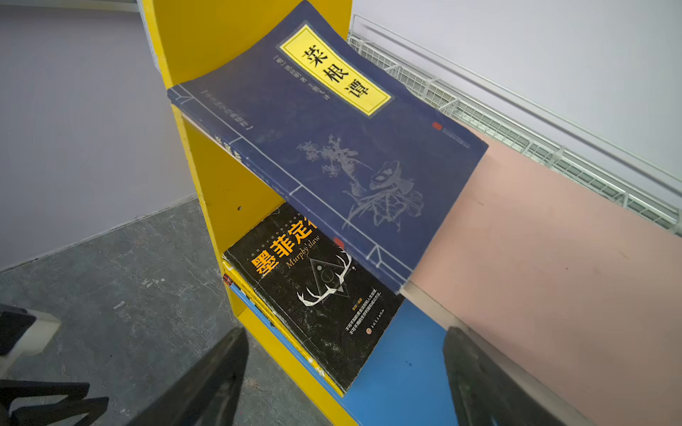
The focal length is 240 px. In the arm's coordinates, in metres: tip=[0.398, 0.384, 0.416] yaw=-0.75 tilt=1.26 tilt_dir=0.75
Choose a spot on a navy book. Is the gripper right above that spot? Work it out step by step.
Navy book: at (368, 160)
Going straight down, the gripper lands at: (342, 341)
Gap right in the picture ≈ 0.013 m
Gap up in the picture ≈ 0.093 m
Picture right, in the arm's axes = (cos(yaw), sin(yaw)) = (cos(-0.75), sin(-0.75)) = (0.732, -0.682)
Picture up, in the arm's axes = (-sin(yaw), cos(yaw)) = (0.682, 0.732)
Move = gap right × picture right + gap up × picture up = 0.013 × (0.732, -0.682) + 0.093 × (0.682, 0.732) = (0.073, 0.059) m
New position = tip + move = (0.398, 0.384) + (0.073, 0.059) = (0.471, 0.443) m
Length of the move = √(0.073² + 0.059²) = 0.094 m
Lined up (within 0.02 m)? 0.094 ≥ 0.02, so no
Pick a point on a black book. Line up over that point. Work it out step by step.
Black book: at (332, 305)
Going straight down, the gripper lands at: (342, 341)
Gap right in the picture ≈ 0.028 m (measured in the arm's xy plane; from this camera angle, the point appears left of the landing spot)
Gap up in the picture ≈ 0.095 m
Picture right, in the arm's axes = (cos(yaw), sin(yaw)) = (cos(-0.75), sin(-0.75)) = (0.732, -0.682)
Picture up, in the arm's axes = (-sin(yaw), cos(yaw)) = (0.682, 0.732)
Move = gap right × picture right + gap up × picture up = 0.028 × (0.732, -0.682) + 0.095 × (0.682, 0.732) = (0.085, 0.050) m
New position = tip + move = (0.398, 0.384) + (0.085, 0.050) = (0.483, 0.434) m
Length of the move = √(0.085² + 0.050²) = 0.099 m
Lined up to begin with (within 0.02 m)? 0.099 ≥ 0.02, so no
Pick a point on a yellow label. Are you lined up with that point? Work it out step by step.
Yellow label: at (304, 48)
Going straight down, the gripper lands at: (342, 341)
Gap right in the picture ≈ -0.039 m
Gap up in the picture ≈ 0.187 m
Picture right, in the arm's axes = (cos(yaw), sin(yaw)) = (cos(-0.75), sin(-0.75)) = (0.732, -0.682)
Picture up, in the arm's axes = (-sin(yaw), cos(yaw)) = (0.682, 0.732)
Move = gap right × picture right + gap up × picture up = -0.039 × (0.732, -0.682) + 0.187 × (0.682, 0.732) = (0.099, 0.163) m
New position = tip + move = (0.398, 0.384) + (0.099, 0.163) = (0.497, 0.547) m
Length of the move = √(0.099² + 0.163²) = 0.191 m
Lined up (within 0.02 m)? 0.191 ≥ 0.02, so no
